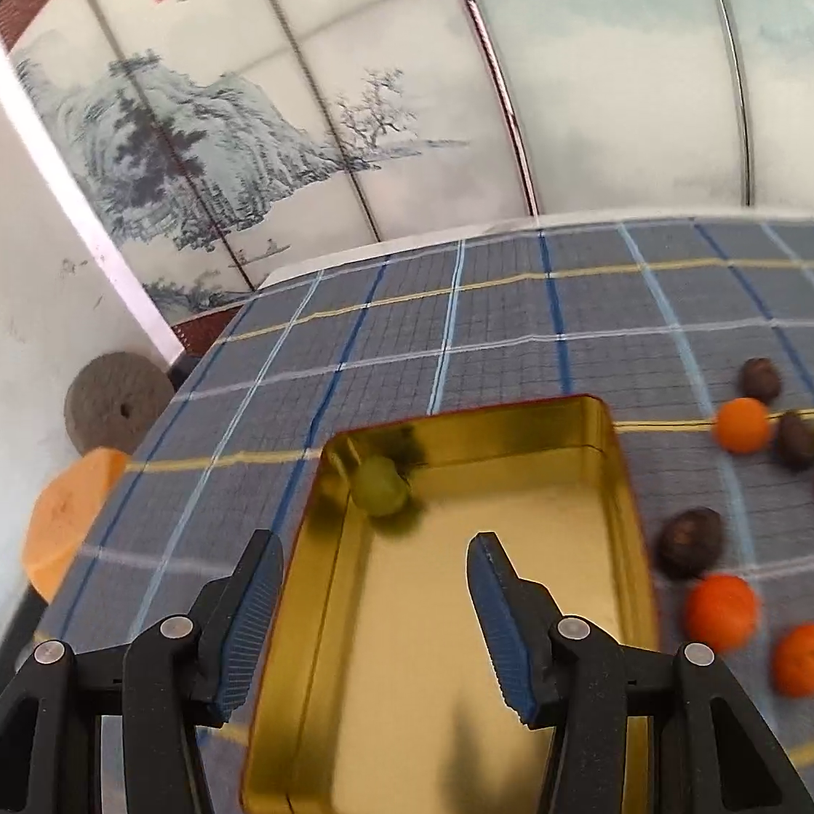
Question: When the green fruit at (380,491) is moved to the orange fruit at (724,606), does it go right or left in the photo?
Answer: right

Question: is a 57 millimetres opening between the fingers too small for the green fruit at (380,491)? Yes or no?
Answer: no

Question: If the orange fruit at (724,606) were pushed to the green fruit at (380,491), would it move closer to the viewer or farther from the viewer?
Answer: farther

